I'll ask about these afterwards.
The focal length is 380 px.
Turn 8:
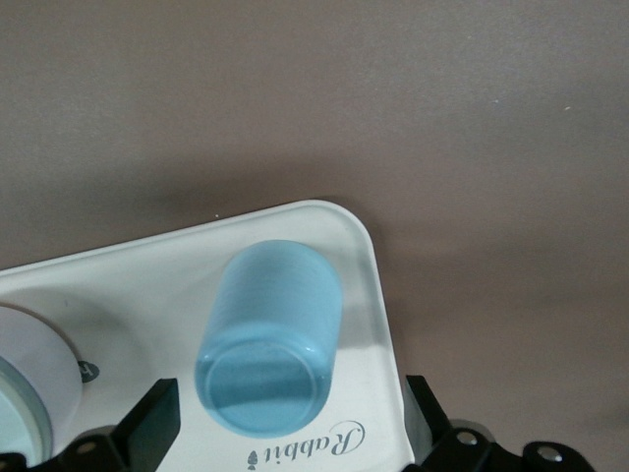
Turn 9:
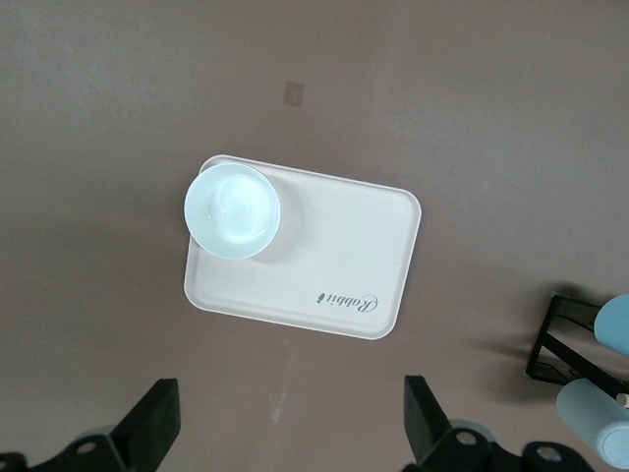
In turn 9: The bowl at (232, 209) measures 12 centimetres across.
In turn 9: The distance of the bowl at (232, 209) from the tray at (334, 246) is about 15 centimetres.
